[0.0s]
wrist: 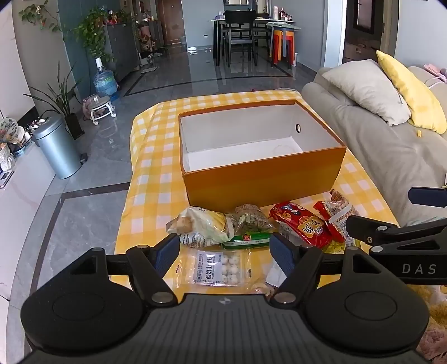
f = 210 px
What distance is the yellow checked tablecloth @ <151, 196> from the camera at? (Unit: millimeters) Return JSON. {"answer_mm": 429}
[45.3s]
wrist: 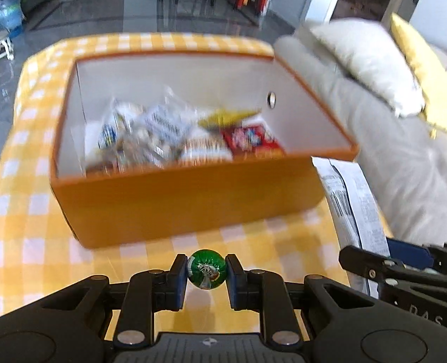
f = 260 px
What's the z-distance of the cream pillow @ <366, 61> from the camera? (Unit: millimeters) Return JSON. {"answer_mm": 658}
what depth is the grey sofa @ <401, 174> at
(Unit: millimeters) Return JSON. {"answer_mm": 516}
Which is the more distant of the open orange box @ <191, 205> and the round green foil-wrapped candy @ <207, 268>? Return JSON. {"answer": "open orange box"}
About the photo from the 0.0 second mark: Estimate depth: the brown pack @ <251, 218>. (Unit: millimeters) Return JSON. {"answer_mm": 337}
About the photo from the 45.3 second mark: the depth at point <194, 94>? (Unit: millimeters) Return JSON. {"answer_mm": 391}
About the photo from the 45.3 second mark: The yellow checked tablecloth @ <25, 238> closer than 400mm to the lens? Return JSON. {"answer": true}
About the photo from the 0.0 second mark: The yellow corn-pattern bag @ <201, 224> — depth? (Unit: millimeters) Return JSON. {"answer_mm": 307}
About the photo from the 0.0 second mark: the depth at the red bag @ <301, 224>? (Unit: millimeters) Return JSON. {"answer_mm": 319}
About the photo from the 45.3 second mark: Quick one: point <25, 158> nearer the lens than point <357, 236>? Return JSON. {"answer": false}
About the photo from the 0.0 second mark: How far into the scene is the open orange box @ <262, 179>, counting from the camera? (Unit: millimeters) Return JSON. {"answer_mm": 344}
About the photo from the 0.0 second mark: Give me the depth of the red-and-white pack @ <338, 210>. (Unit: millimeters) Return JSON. {"answer_mm": 308}
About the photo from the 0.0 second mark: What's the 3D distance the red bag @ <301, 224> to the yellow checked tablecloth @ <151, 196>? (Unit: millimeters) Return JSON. {"answer_mm": 306}
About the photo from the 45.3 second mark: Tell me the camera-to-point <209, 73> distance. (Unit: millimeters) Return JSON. {"answer_mm": 371}
